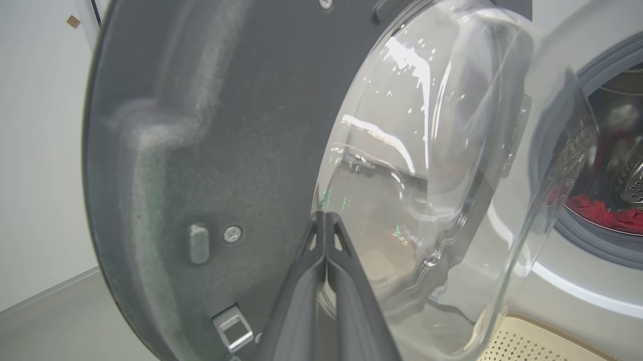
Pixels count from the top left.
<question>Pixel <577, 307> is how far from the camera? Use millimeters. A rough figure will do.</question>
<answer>366 mm</answer>
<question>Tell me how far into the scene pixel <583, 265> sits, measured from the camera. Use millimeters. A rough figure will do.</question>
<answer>355 mm</answer>
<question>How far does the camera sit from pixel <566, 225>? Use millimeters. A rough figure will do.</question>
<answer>358 mm</answer>
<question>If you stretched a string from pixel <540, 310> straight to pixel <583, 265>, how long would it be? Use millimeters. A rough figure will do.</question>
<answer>108 mm</answer>
